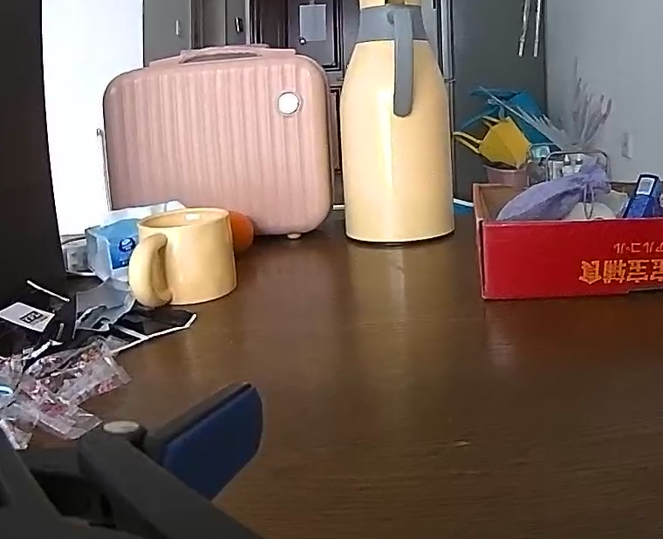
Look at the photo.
deeper of the table at (476, 359) and point (535, 81): Point (535, 81).
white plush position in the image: Not found.
farther from viewpoint point (128, 10) vs point (447, 174): Point (128, 10).
